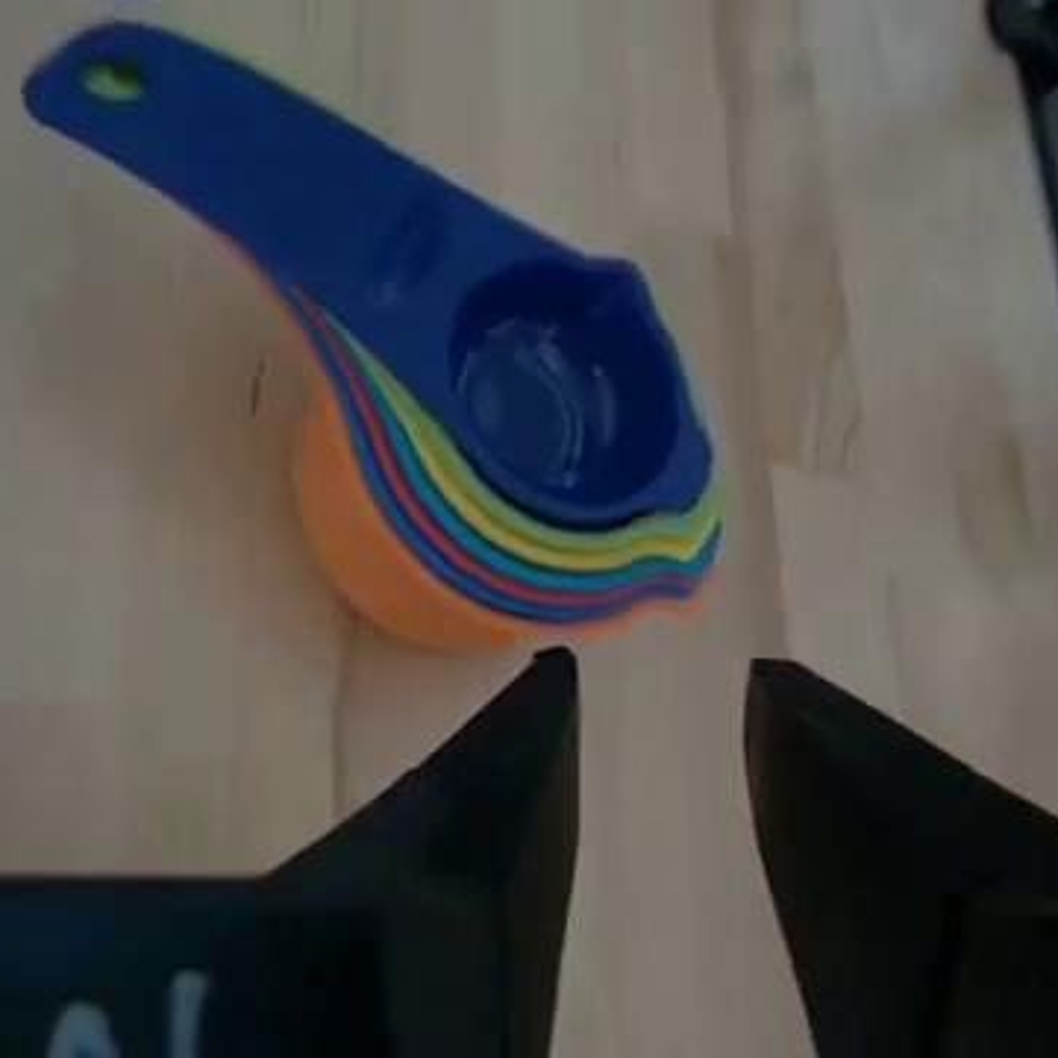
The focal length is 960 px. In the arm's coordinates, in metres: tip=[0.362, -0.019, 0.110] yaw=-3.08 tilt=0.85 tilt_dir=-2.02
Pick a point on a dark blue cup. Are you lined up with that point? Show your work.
Dark blue cup: pixel (542, 365)
Spot straight below the gripper: (366, 800)
Gap right in the image: about 0.010 m
Gap up in the image: about 0.080 m
Image right, in the arm's axes = (cos(yaw), sin(yaw)) = (cos(-3.08), sin(-3.08)) = (-0.998, -0.062)
Image up, in the arm's axes = (-sin(yaw), cos(yaw)) = (0.062, -0.998)
Move = gap right * image right + gap up * image up = 0.010 * (-0.998, -0.062) + 0.080 * (0.062, -0.998) = (-0.005, -0.080) m
Target = tip + move = (0.362, -0.019) + (-0.005, -0.080) = (0.357, -0.099) m
Distance to move = sqrt((-0.005)^2 + (-0.080)^2) = 0.080 m
Lined up (within 0.02 m)? 0.080 >= 0.02, so no
